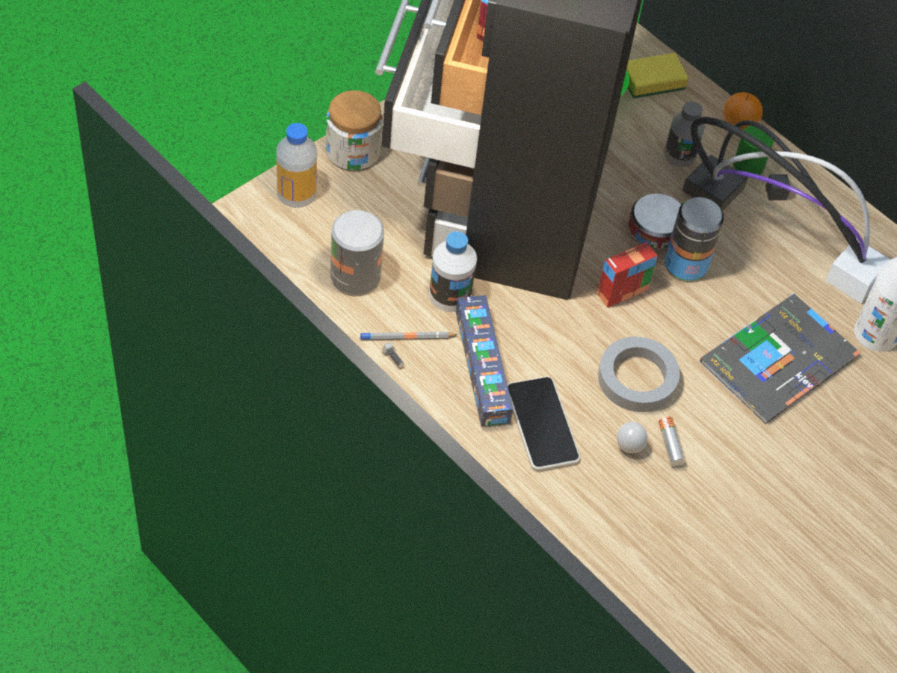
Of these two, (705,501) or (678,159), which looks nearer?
(705,501)

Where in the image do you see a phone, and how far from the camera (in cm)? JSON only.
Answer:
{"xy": [543, 424], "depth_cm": 233.7}

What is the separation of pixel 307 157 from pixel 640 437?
0.63 meters

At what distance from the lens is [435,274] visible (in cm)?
239.9

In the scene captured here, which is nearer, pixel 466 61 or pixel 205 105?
pixel 466 61

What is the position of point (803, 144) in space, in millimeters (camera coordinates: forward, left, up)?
(2986, -625, 337)

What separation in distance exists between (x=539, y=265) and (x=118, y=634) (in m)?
1.14

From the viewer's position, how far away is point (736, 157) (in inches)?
96.03

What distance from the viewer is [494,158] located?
7.456ft

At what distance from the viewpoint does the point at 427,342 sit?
95.00 inches

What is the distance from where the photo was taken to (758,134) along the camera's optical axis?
8.556ft

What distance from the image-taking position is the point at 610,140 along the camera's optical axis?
2652 mm

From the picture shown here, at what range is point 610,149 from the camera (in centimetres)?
265.5

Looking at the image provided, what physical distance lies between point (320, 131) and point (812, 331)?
1616 mm

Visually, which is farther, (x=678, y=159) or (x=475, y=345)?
(x=678, y=159)

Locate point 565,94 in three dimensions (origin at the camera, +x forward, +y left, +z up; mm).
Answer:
(2147, -148, 306)

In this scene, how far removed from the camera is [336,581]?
7.865 feet

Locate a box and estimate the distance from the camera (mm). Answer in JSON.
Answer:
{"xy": [626, 274], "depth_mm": 2427}

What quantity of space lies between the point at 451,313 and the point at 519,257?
0.421 ft
